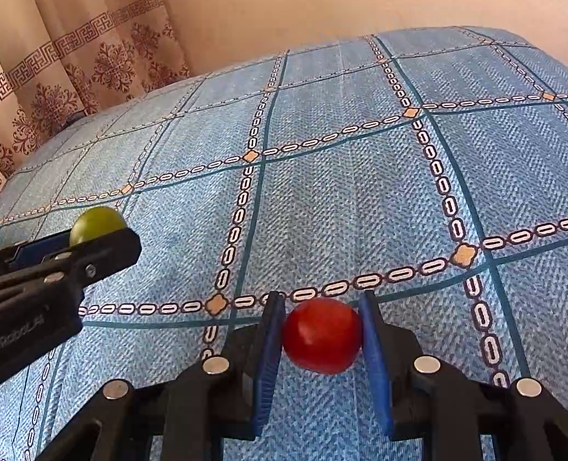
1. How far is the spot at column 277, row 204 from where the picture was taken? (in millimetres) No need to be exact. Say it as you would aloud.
Two hundred twelve millimetres
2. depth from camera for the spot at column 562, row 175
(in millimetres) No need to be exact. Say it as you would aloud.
One hundred forty-six millimetres
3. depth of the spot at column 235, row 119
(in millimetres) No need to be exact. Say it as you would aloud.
Three hundred six millimetres
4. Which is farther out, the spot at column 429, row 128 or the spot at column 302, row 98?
The spot at column 302, row 98
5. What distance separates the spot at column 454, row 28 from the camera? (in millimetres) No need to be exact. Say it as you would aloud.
Three hundred fifty-four millimetres
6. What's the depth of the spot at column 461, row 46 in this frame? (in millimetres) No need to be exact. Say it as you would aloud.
Two hundred ninety-two millimetres
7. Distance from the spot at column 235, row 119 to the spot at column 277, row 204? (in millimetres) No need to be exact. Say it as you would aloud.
One hundred thirty-five millimetres
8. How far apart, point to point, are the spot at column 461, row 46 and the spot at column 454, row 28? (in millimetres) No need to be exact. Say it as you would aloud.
One hundred two millimetres
